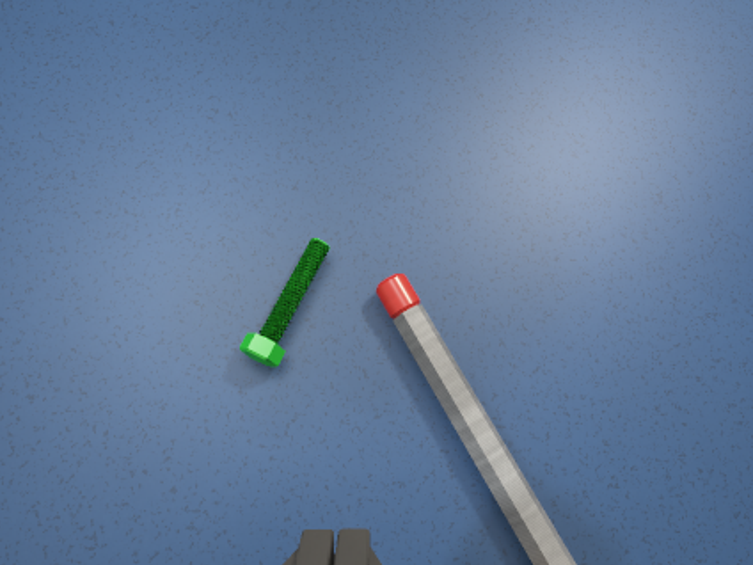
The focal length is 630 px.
**Question:** Fingertips: closer than 30 mm to the bolt?
**Answer:** no

**Question:** how far ahead of the gripper tips is the pencil along its axis
Roughly is fine.
**Answer:** 44 mm

**Question:** Give me the side offset to the pencil, measured from the fingertips. Roughly is fine.
**Answer:** right: 30 mm

**Question:** How far forward is the spot at pixel (274, 525), measured from the fingertips along where the gripper points? Roughly is fine.
**Answer:** 35 mm

**Question:** Does the ray from the fingers go within 10 mm of the spot at pixel (274, 525)?
**Answer:** no

